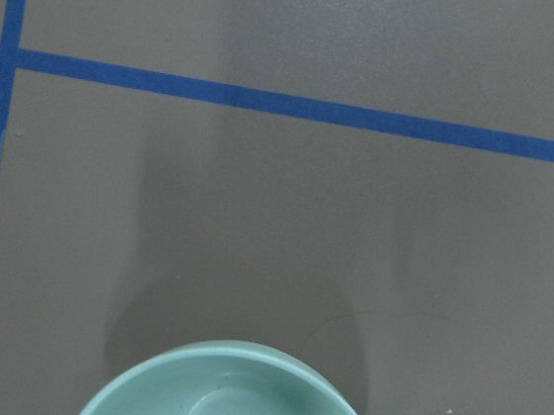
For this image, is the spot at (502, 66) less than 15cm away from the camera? No
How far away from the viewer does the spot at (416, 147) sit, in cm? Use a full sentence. From where the picture was taken, the spot at (416, 147) is about 22cm away.
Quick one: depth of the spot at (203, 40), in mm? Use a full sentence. Along the camera's viewing axis, the spot at (203, 40) is 224mm out.
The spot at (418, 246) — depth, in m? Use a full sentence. The distance between the lens and the spot at (418, 246) is 0.23m.
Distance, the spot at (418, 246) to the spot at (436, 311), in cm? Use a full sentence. The estimated distance from the spot at (436, 311) to the spot at (418, 246) is 3cm.
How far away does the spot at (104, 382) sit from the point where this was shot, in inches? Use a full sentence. In camera coordinates, the spot at (104, 382) has a depth of 9in.
